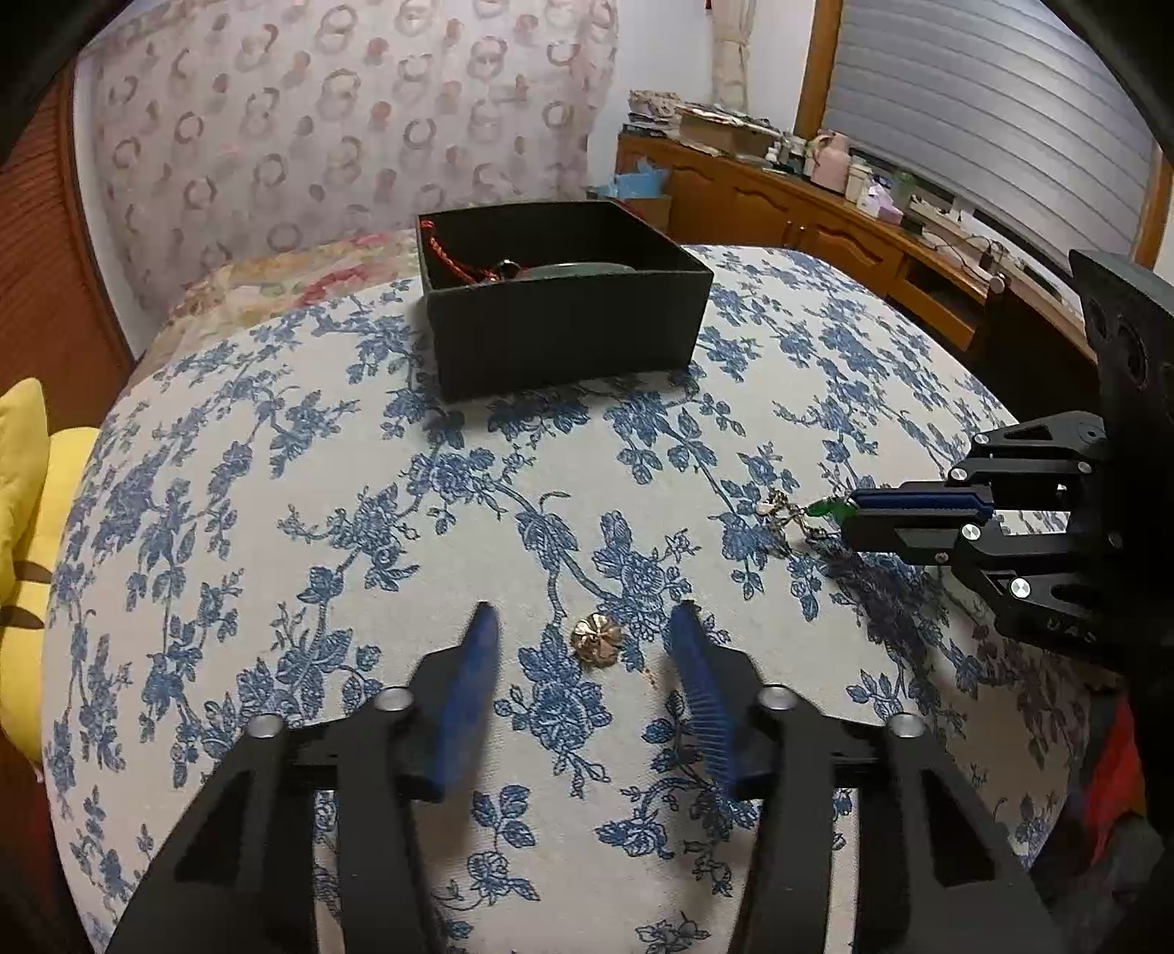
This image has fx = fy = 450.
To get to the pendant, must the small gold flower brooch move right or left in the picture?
right
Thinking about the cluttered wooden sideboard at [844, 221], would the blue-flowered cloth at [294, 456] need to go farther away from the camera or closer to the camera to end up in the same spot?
farther
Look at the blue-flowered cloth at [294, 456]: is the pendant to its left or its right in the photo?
right
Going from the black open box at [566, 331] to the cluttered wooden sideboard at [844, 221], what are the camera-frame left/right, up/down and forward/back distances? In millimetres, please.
right 798 / up 778 / forward 835
